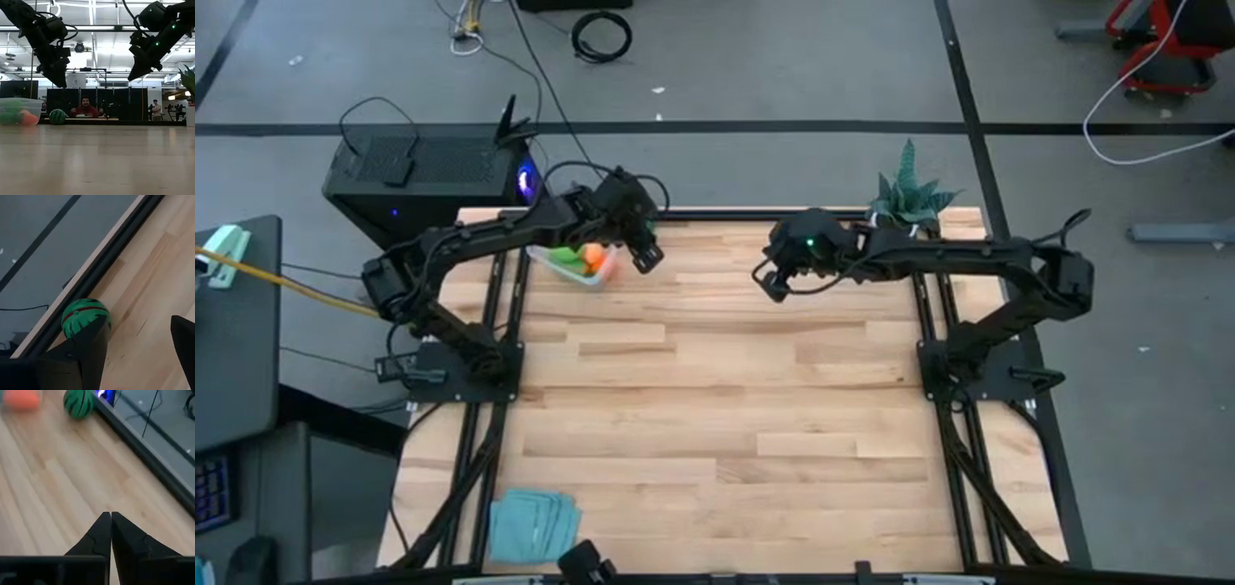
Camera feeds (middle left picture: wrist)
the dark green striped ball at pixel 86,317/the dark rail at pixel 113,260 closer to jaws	The dark green striped ball.
